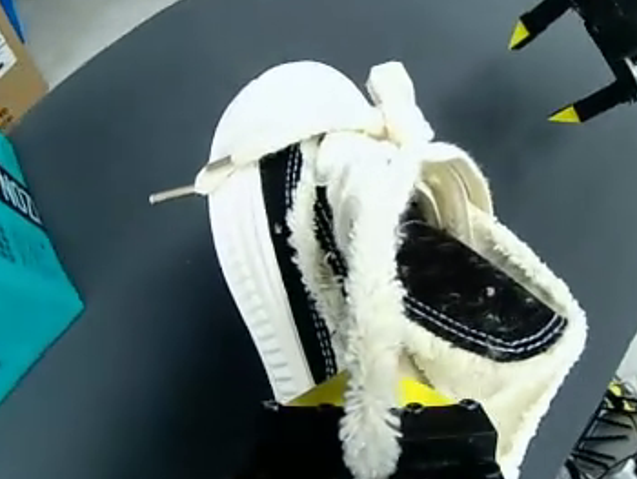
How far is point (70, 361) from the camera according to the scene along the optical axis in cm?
28.2

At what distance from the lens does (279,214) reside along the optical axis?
0.485ft

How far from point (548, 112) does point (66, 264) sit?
564 millimetres

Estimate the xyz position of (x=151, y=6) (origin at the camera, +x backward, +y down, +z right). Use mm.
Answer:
(-1350, -997, -770)

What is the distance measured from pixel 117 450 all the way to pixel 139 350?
0.314 feet

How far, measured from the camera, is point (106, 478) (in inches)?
10.02

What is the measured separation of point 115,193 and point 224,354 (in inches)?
7.10

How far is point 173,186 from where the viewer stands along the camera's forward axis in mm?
335

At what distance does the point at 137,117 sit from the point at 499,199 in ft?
1.252

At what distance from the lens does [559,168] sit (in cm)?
37.6

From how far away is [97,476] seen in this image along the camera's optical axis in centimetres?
25.4

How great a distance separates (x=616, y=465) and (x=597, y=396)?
804 mm

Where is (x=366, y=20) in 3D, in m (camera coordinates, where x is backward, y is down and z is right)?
(-0.415, -0.268, 0.052)

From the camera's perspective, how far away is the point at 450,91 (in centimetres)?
39.2

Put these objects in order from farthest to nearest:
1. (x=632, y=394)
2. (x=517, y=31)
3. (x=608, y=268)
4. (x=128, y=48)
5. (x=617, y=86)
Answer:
(x=632, y=394), (x=128, y=48), (x=608, y=268), (x=517, y=31), (x=617, y=86)

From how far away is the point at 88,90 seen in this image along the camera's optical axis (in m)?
0.361

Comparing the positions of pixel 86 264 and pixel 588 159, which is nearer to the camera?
pixel 86 264

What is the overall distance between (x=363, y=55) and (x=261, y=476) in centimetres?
42.0

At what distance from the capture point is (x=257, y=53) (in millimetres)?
387

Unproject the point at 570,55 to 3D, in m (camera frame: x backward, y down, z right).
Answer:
(-0.445, -0.284, 0.376)

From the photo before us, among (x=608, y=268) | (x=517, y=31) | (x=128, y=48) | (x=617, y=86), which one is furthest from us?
(x=128, y=48)

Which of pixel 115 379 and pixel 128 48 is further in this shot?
pixel 128 48

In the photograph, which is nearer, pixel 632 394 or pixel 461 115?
pixel 461 115
